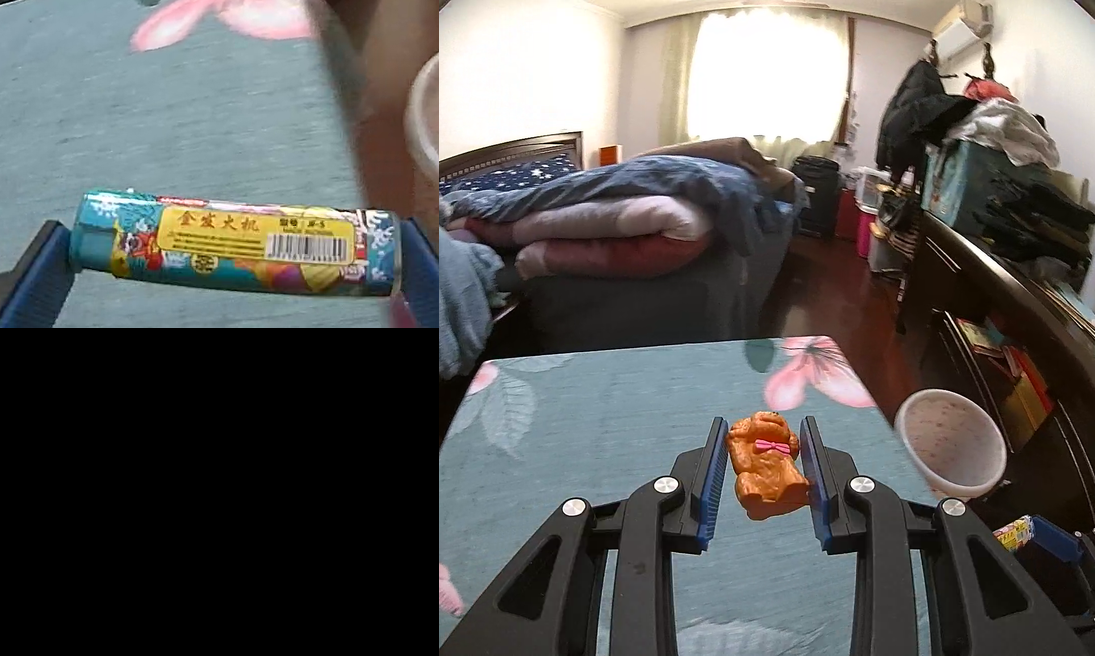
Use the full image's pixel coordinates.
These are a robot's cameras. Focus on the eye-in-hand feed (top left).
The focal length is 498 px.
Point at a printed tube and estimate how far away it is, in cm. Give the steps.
Pixel: (238, 253)
Edges: (232, 292), (238, 204)
Size in the image = sqrt((238 - 232)^2 + (292 - 204)^2) = 88 px
Real size: about 2.0 cm
Distance = focal length * real size / size in the image = 498 * 2.0 / 88 = 11.3 cm
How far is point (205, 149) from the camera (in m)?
0.28
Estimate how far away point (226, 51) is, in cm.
34.5
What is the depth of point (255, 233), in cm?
10.8
